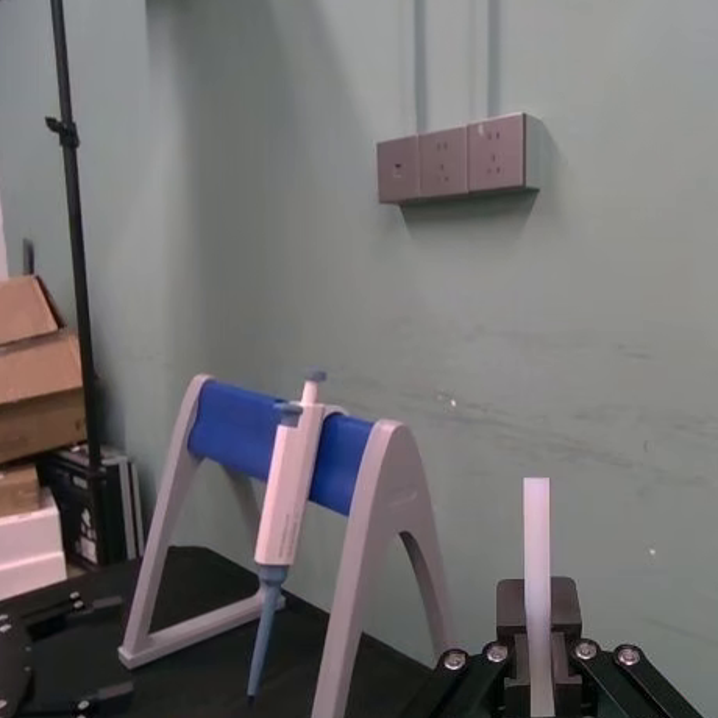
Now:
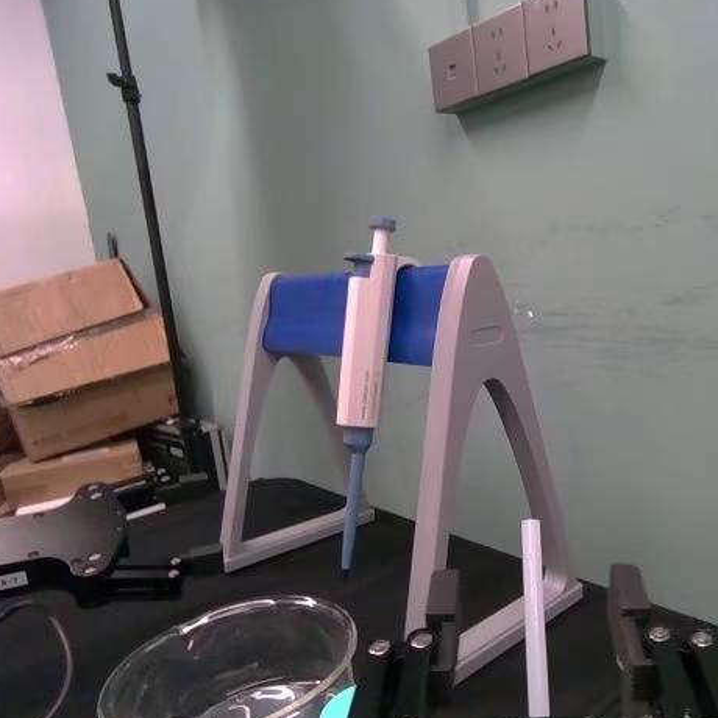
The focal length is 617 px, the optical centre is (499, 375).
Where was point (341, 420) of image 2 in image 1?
[259, 558]
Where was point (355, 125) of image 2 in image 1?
[299, 193]
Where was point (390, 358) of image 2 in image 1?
[311, 497]
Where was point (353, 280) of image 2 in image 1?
[281, 429]
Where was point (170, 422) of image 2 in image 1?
[76, 449]
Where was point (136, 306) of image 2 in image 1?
[50, 327]
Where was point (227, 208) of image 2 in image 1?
[159, 242]
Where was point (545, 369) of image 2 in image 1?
[463, 456]
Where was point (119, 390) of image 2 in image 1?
[22, 414]
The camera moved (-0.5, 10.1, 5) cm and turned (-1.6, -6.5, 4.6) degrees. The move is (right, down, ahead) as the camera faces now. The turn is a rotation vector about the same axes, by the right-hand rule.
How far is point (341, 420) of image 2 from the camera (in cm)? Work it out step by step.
Match in image 1: (259, 558)
Lens distortion: small
Corrected for the turn = (259, 558) rotated by (1.6, 6.5, -4.6) degrees = (352, 548)
Disparity in y = 548 - 420 = 128 px
Pixels from centre = 548 - 375 = 173 px
Depth = (focal length * move down - pixels from centre * move ahead) / disparity = (617 * 10.1 - 173 * 5) / 128 = (6231.7 - 865) / 128 = 5366.7 / 128 = 41.9 cm
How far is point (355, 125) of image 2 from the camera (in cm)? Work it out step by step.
Match in image 1: (299, 193)
Lens distortion: small
Corrected for the turn = (299, 193) rotated by (1.6, 6.5, -4.6) degrees = (358, 194)
Disparity in y = 194 - 125 = 69 px
Pixels from centre = 194 - 375 = -181 px
Depth = (focal length * move down - pixels from centre * move ahead) / disparity = (617 * 10.1 - (-181) * 5) / 69 = (6231.7 - (-905)) / 69 = 7136.7 / 69 = 103.4 cm
